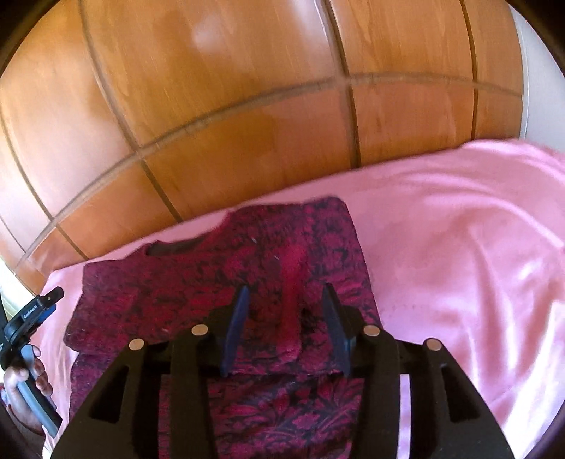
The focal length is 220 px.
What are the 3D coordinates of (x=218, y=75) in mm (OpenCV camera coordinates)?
(-94, -238, 249)

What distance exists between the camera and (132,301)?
0.19m

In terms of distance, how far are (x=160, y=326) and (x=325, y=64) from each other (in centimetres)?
40.4

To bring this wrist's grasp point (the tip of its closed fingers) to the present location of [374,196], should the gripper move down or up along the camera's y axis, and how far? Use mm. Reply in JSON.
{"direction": "up", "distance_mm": 92}

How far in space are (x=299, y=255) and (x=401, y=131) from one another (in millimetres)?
366

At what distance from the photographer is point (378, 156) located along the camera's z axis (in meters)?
0.39

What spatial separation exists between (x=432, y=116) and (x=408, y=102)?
80mm

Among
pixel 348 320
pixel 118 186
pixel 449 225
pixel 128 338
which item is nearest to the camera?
pixel 348 320

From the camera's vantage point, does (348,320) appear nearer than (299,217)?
Yes

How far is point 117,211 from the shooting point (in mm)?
358

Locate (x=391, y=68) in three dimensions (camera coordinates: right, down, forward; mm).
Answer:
(196, -300, 267)

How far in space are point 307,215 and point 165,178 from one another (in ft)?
0.94

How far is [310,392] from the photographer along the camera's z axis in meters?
0.12

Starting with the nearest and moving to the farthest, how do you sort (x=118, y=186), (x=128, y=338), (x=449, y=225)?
(x=128, y=338) → (x=449, y=225) → (x=118, y=186)

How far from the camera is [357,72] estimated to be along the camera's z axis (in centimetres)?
27.3

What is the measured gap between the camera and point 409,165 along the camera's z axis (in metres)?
0.33

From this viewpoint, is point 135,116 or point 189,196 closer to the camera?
point 135,116

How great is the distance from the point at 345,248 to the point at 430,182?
0.23 meters

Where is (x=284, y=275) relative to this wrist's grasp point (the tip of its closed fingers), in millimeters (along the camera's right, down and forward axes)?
(1, -7, 34)

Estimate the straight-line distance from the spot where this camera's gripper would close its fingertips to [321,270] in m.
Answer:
0.05

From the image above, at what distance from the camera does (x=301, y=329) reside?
13.5 cm

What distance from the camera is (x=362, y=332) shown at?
0.07 metres

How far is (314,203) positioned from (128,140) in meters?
0.33

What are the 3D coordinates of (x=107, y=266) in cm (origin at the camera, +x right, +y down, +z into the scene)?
(-26.4, 4.7, 24.9)

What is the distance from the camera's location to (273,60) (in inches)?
9.76

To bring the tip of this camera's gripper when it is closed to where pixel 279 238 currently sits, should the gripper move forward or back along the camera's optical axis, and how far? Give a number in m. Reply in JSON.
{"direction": "forward", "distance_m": 0.059}

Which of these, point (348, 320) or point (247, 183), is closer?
point (348, 320)
